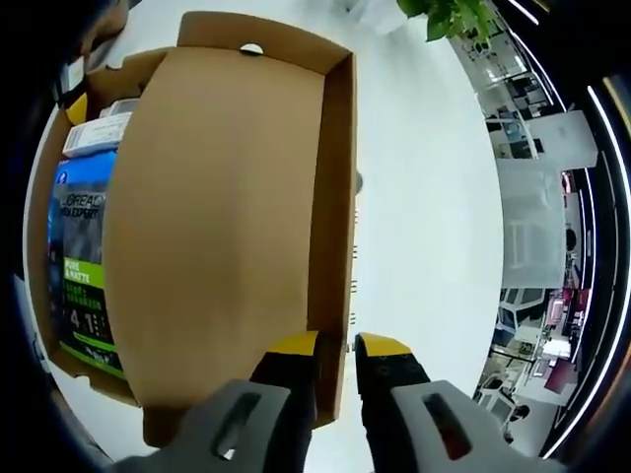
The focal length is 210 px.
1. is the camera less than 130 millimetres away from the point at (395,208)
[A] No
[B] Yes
[A]
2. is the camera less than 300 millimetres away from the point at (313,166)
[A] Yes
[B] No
[A]
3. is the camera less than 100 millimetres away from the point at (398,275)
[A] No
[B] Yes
[A]
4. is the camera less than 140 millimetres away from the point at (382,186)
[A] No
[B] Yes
[A]
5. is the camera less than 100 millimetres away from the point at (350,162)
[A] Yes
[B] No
[B]
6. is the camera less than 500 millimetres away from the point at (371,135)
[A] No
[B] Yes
[B]
